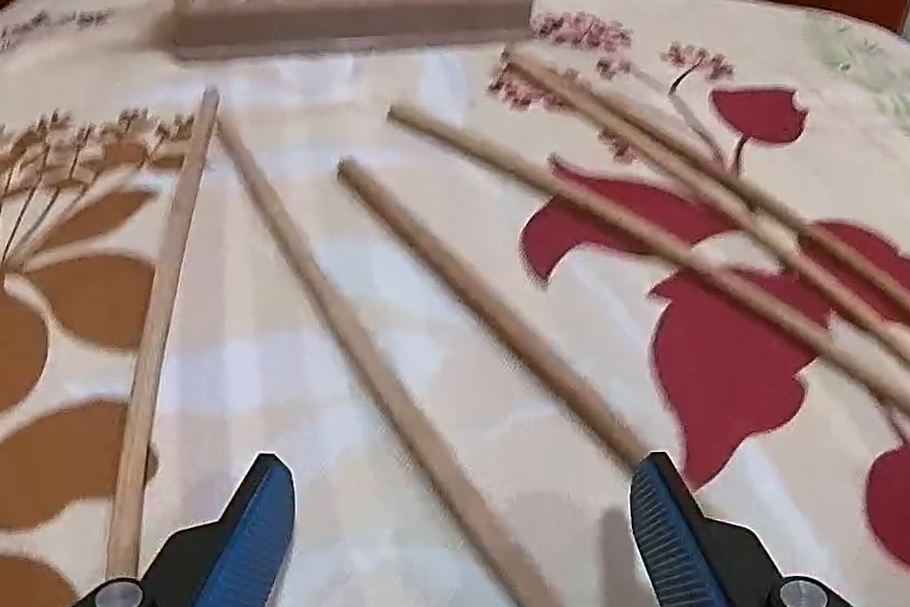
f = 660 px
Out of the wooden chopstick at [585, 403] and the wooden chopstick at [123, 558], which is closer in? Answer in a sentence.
Looking at the wooden chopstick at [585, 403] and the wooden chopstick at [123, 558], what sits nearer the lens is the wooden chopstick at [123, 558].

